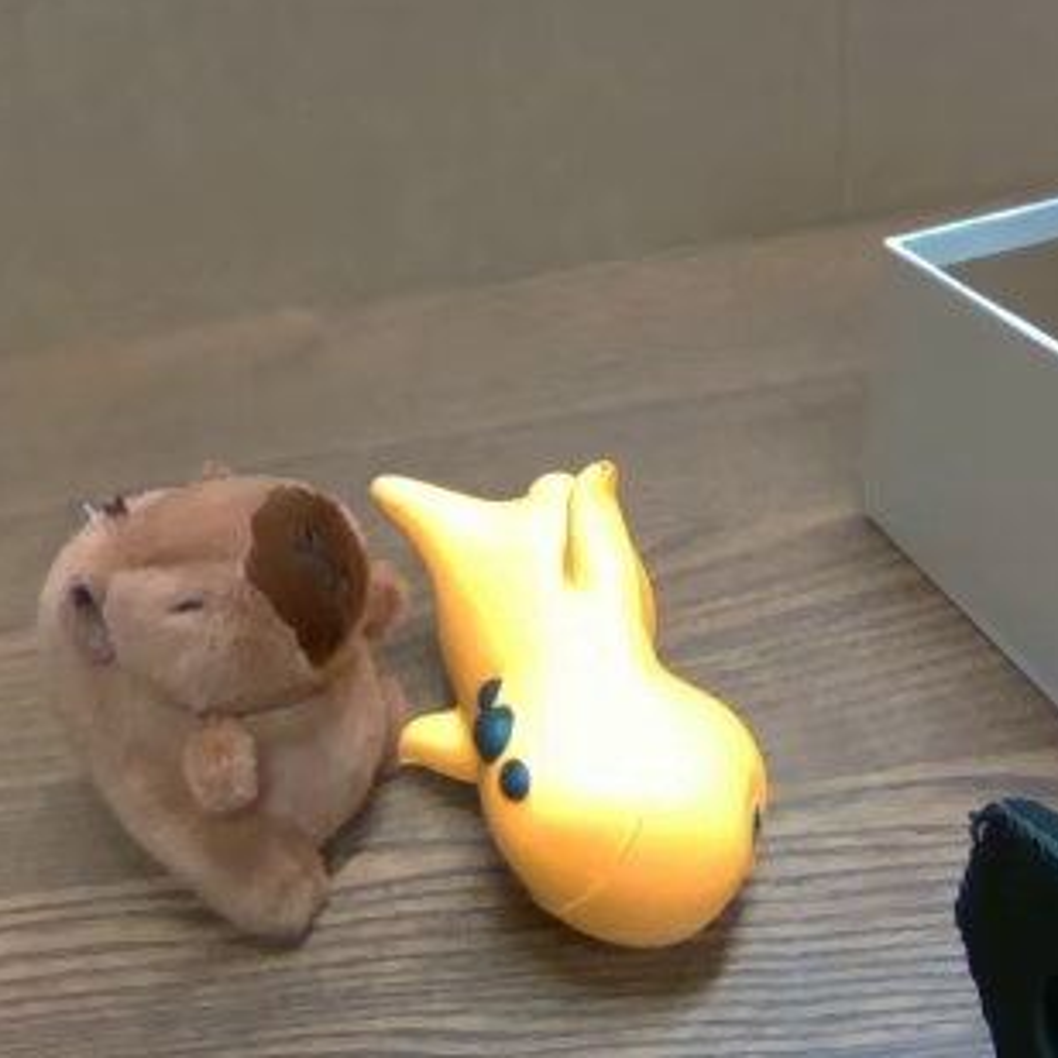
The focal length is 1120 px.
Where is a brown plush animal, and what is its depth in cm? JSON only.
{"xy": [221, 606], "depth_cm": 24.5}
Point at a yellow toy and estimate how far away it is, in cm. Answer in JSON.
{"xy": [602, 750], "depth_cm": 23.8}
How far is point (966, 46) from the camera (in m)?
0.559
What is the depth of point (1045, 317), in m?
0.363
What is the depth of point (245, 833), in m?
0.267
